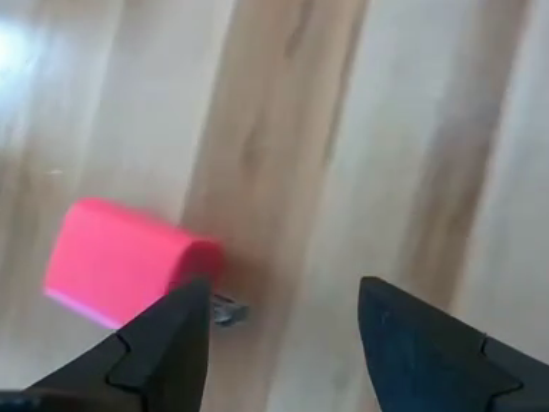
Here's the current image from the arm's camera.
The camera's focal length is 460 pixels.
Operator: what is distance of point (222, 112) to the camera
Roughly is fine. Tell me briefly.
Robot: 16 cm or so.
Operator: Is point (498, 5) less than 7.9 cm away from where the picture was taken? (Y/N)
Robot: N
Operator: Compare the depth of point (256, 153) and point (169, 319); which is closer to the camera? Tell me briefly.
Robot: Looks like point (169, 319).
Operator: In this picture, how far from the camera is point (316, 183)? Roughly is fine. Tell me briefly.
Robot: About 15 cm from the camera.
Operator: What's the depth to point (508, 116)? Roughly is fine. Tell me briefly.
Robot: 14 cm or so.
